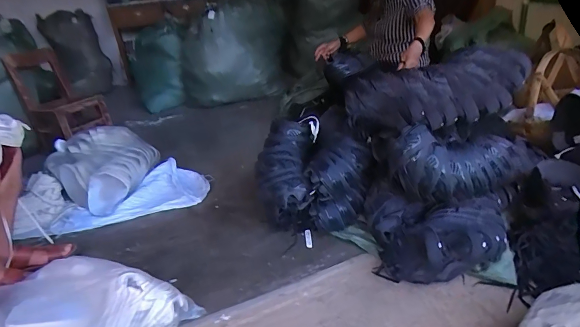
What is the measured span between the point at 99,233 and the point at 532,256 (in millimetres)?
1453

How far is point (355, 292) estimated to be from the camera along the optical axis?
0.94 meters

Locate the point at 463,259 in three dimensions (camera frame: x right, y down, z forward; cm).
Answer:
(40.3, 22.4, 84.2)

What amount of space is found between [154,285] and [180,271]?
257 mm

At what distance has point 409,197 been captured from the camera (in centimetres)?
100.3

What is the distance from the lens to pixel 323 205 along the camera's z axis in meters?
1.08

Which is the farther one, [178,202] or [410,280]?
[178,202]

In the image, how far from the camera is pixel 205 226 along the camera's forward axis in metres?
1.33

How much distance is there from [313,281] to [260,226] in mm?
342

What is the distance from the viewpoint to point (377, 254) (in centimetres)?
102.3

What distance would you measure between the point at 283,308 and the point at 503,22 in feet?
7.37

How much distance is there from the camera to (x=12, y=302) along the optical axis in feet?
2.88

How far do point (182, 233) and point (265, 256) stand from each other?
369 millimetres

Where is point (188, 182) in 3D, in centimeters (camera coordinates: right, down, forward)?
(-46.3, 8.8, 164.9)

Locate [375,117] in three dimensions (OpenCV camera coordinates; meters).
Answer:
(0.245, -0.132, 1.042)

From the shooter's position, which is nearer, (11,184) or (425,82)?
(425,82)

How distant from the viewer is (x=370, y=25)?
5.820 ft

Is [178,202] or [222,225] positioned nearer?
[222,225]

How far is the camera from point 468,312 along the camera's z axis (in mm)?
826

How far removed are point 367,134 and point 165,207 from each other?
2.930ft

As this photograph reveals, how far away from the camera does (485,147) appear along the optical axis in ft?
3.19

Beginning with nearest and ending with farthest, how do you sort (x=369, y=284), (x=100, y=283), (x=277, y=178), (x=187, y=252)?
(x=100, y=283) → (x=369, y=284) → (x=277, y=178) → (x=187, y=252)

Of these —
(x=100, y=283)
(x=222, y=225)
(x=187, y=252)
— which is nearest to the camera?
(x=100, y=283)
